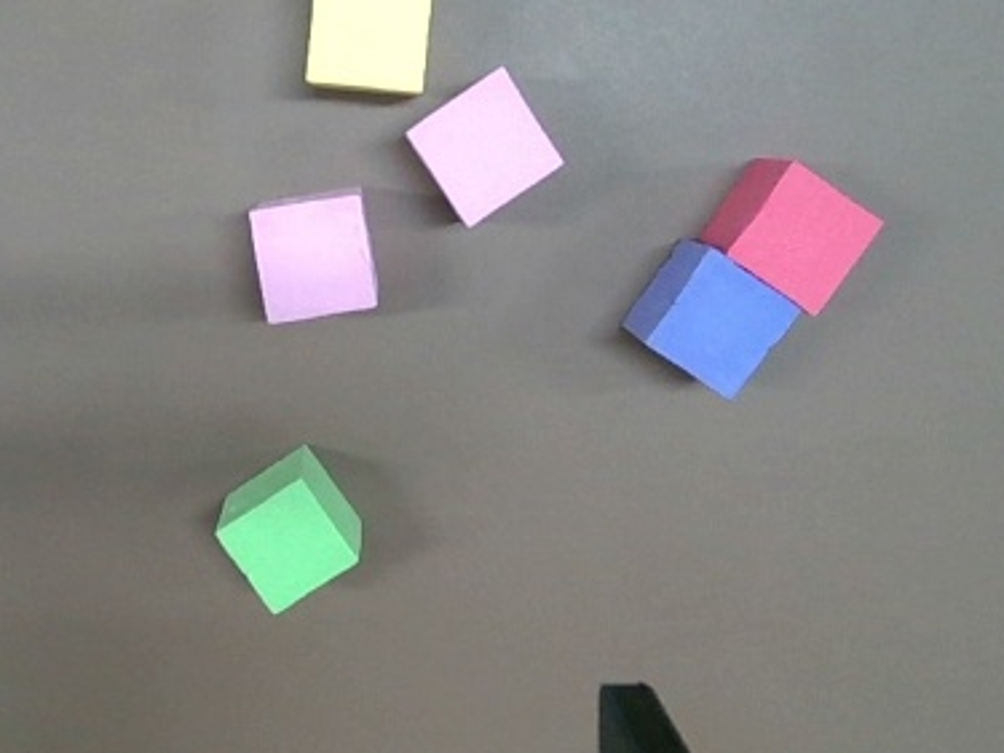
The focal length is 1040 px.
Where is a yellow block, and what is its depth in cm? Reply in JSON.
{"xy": [368, 12], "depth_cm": 52.8}
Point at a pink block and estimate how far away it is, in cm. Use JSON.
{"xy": [480, 146], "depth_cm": 53.8}
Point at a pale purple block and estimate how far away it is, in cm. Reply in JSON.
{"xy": [309, 239], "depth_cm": 55.4}
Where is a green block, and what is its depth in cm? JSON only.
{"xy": [290, 523], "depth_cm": 58.0}
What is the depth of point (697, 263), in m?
0.555
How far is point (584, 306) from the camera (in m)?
0.611
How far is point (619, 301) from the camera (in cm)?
61.0
